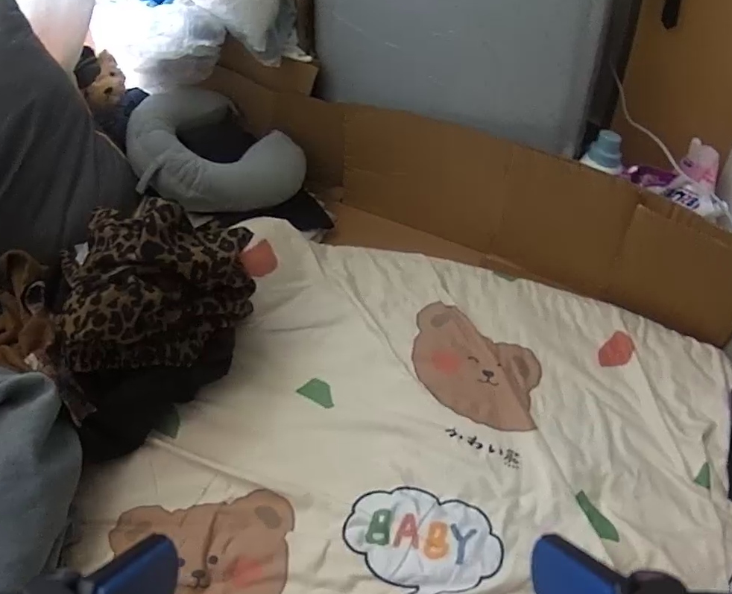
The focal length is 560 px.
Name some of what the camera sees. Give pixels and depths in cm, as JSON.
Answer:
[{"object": "sheet stand cardboard", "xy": [546, 204], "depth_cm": 82.2}, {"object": "neck pillow", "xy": [217, 145], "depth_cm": 89.0}, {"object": "bear-print sheet", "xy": [433, 406], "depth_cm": 68.6}, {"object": "grey appliance", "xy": [463, 4], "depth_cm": 72.4}]

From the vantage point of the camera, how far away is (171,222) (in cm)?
58.4

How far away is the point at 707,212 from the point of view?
72.0cm

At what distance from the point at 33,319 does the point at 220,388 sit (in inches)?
10.28

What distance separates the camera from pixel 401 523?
56.9 cm

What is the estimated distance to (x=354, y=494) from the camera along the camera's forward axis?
59.5 centimetres

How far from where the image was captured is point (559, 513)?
1.885ft

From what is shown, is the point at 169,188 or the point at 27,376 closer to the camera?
the point at 27,376

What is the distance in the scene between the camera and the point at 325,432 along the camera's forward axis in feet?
2.139

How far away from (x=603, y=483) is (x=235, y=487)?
0.449 metres

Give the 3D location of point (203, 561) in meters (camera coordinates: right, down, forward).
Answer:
(-0.178, 0.281, 0.524)

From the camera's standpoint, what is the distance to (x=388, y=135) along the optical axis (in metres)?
0.902

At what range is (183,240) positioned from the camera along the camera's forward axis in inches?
23.77

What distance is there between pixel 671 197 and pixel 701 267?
0.123 metres

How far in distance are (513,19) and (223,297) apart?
22.23 inches

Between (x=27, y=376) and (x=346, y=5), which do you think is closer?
(x=27, y=376)

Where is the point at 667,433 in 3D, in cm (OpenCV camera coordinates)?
(41.2, 16.8, 64.8)

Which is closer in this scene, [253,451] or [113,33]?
[253,451]
